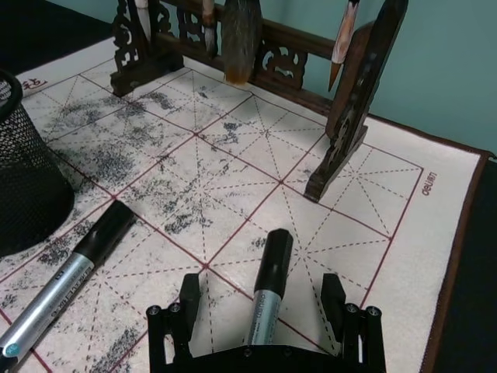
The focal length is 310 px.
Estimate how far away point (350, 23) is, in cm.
19.1
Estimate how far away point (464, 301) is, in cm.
19.7
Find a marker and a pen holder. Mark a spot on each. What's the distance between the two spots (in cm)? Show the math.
Marker: at (92, 250), depth ~ 19.8 cm
Pen holder: at (36, 196), depth ~ 20.3 cm
Offset across the image ~ 5.3 cm
Depth offset = 20.3 - 19.8 = 0.5 cm
Total distance = sqrt(offset across the image**2 + depth offset**2) = sqrt(5.3**2 + 0.5**2) = 5.3 cm
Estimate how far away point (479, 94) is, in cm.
28.3
